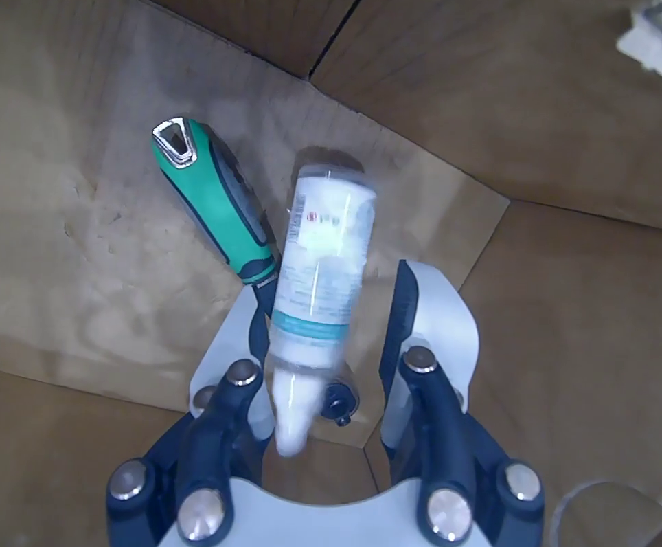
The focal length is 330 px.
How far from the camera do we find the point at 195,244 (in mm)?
190

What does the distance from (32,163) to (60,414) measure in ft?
0.448

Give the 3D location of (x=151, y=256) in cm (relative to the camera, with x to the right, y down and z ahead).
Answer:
(-9.9, -0.8, 18.8)

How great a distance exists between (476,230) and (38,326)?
0.889 ft

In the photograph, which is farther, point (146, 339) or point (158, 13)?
point (146, 339)

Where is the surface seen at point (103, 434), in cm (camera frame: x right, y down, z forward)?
(-12.9, 9.2, 19.2)

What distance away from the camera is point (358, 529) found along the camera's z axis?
56 mm

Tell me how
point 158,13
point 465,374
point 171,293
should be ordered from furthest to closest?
point 171,293 > point 158,13 > point 465,374

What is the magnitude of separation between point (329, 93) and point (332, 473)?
9.75 inches

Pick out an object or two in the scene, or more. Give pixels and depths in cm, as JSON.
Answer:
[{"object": "box", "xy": [49, 220], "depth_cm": 17.2}]

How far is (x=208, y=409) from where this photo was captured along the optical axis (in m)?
0.079

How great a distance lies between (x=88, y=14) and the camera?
0.467ft

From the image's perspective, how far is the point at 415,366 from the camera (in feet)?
0.271

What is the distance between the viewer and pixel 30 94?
5.90 inches

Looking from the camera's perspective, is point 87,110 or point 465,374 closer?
point 465,374

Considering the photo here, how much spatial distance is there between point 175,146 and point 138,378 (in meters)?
0.151

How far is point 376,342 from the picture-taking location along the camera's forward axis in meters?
0.236

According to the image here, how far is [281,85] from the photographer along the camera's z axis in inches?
6.55
